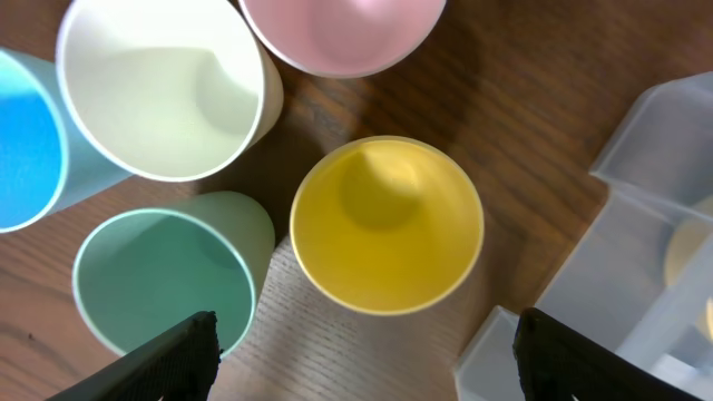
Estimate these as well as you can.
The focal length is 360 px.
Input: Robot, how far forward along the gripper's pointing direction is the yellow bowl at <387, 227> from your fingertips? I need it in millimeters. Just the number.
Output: 128
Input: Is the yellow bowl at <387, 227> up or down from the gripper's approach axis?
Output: down
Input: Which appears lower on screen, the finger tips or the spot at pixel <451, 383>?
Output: the spot at pixel <451, 383>
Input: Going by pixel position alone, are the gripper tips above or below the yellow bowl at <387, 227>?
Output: below
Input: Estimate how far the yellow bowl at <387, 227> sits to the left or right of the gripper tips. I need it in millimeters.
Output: right 18
